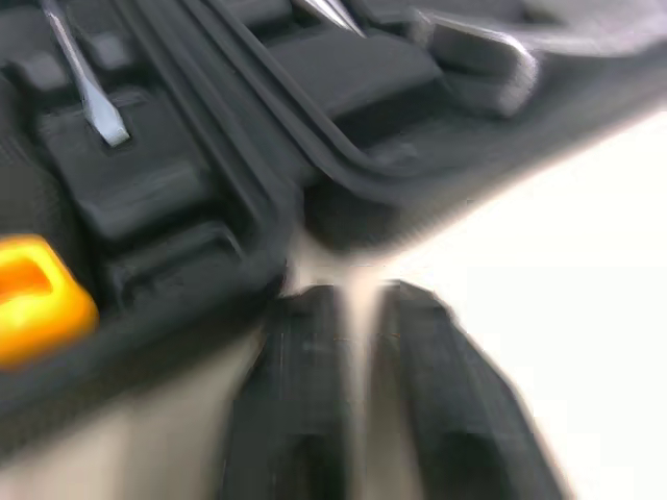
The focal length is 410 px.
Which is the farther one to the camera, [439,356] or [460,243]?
[460,243]

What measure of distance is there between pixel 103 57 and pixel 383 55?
82 mm

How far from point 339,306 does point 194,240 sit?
3.7cm

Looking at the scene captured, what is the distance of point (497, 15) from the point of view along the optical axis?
0.119 metres

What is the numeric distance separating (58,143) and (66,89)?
27 mm

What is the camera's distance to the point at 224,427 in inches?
2.46

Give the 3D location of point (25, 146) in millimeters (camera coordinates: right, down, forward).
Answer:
(-73, -26, 97)

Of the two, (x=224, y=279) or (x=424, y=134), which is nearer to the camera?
(x=224, y=279)

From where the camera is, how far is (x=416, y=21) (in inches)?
4.65

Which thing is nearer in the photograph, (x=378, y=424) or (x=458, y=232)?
(x=378, y=424)

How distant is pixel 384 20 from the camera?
0.390ft

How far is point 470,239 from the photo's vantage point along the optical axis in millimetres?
107

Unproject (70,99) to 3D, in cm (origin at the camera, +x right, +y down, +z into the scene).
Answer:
(-7.4, -4.4, 11.5)

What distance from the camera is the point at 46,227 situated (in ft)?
0.266

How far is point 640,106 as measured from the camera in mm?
117

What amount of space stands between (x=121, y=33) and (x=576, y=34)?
13.3cm

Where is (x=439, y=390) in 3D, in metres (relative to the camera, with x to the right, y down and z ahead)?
(0.016, 0.021, 0.062)

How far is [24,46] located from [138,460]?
0.406ft

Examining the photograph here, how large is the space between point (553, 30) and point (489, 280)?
0.238 feet

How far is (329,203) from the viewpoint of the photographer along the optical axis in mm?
88

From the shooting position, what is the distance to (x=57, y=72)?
0.118m
